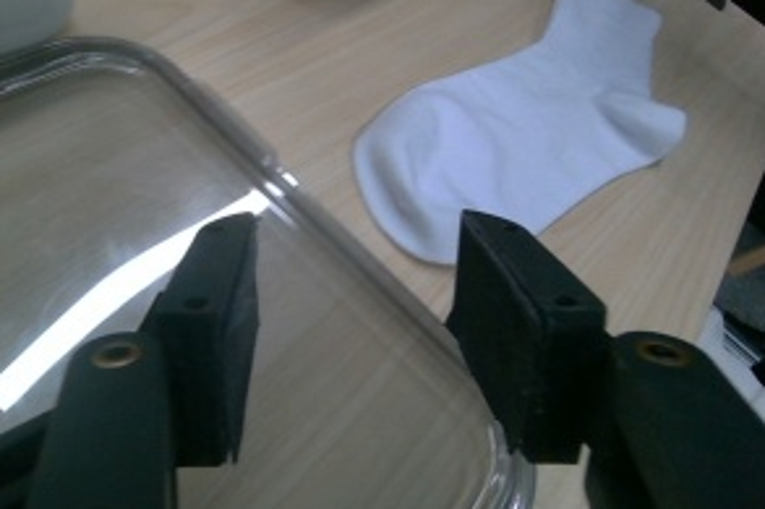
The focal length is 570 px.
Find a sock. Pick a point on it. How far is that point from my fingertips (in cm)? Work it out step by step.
Where the fingertips would meet: pixel (352, 259), depth ≈ 11.4 cm
Sock: pixel (518, 155), depth ≈ 24.9 cm
Forward = object depth − fingertip depth = 24.9 − 11.4 = 13.5 cm
Right of the fingertips ≈ 8.5 cm
Down from the fingertips ≈ -3.7 cm
Straight-line distance = √(forward² + right² + down²) = √(13.5² + 8.5² + (-3.7)²) = 16.4 cm
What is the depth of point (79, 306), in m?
0.15
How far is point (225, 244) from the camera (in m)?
0.09
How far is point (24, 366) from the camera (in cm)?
13.8
